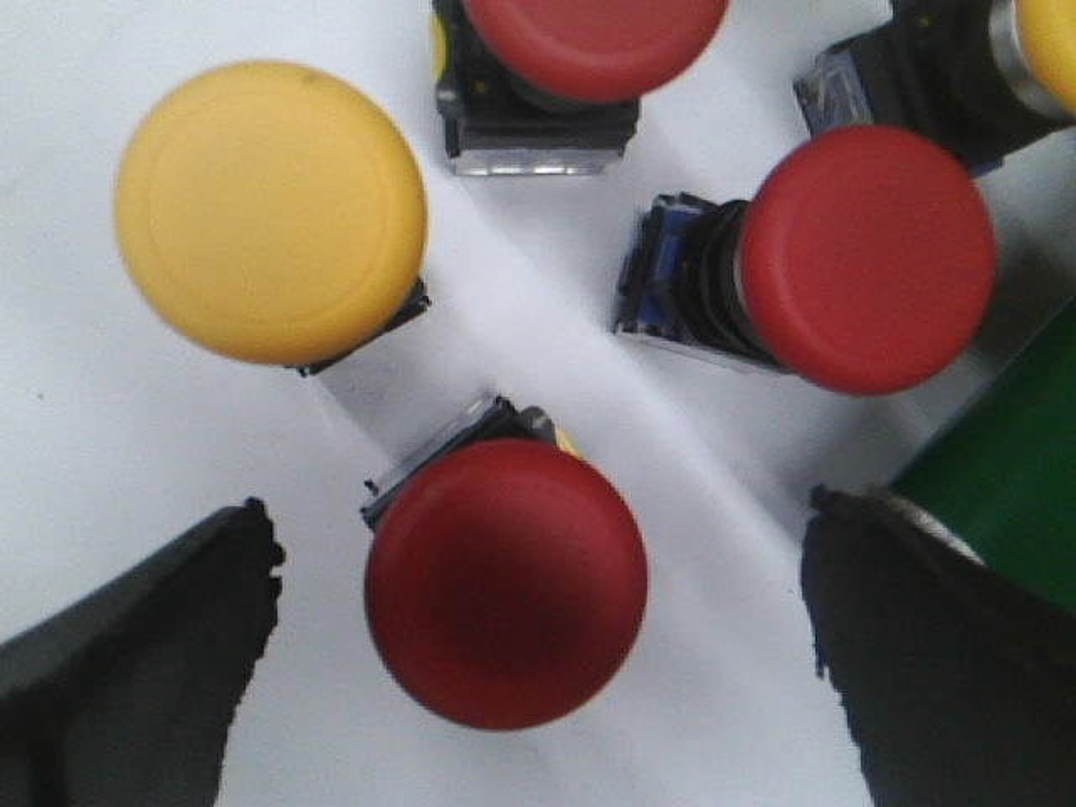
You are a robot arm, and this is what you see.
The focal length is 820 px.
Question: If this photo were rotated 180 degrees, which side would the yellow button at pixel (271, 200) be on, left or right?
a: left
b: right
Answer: b

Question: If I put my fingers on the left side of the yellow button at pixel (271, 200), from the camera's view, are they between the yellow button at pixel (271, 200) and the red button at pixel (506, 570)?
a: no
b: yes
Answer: a

